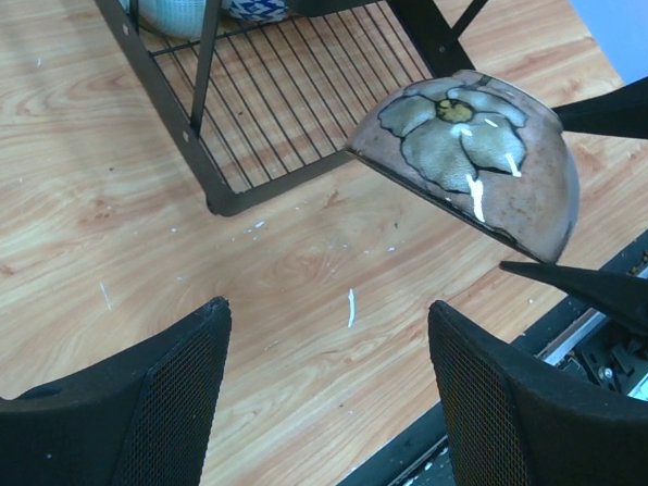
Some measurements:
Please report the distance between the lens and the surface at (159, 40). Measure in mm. 417 mm
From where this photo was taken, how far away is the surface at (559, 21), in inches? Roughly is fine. 25 in
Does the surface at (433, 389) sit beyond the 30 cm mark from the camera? Yes
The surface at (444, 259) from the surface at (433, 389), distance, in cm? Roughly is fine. 12 cm
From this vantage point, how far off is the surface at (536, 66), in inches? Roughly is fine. 24 in
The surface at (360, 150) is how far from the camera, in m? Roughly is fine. 0.22 m
